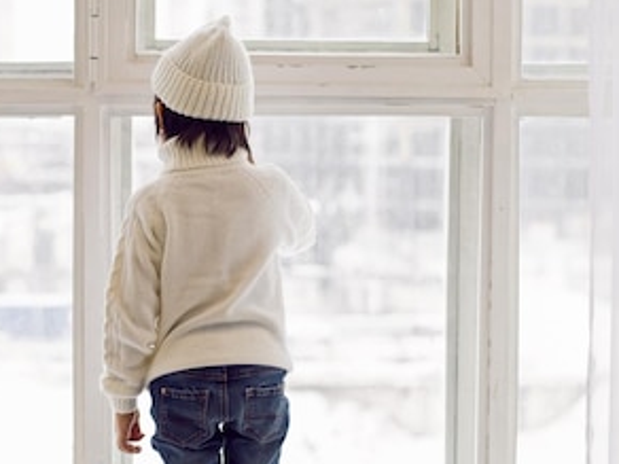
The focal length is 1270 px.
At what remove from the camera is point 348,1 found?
85.6 inches

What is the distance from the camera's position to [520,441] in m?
2.21

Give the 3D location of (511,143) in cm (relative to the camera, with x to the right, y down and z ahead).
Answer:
(33, -15, 214)

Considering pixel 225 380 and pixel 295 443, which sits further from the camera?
pixel 295 443

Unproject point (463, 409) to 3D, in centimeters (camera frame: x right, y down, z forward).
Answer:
(26, 30, 218)

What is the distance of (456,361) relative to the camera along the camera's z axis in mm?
2182

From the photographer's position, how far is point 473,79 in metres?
2.13

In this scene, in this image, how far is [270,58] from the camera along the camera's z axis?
2.11 m

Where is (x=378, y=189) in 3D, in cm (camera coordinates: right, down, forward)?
(12, -7, 218)

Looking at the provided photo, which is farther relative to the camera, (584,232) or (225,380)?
(584,232)

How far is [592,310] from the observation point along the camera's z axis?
1.62 meters

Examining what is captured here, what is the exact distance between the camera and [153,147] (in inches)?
84.1

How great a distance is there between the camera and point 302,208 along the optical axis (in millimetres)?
1957

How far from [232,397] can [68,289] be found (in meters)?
0.43

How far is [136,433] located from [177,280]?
0.25 m

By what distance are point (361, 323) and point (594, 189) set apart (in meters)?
0.67

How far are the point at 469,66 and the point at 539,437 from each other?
0.65m

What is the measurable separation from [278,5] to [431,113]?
1.04 ft

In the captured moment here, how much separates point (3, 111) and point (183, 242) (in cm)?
46

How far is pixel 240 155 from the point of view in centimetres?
191
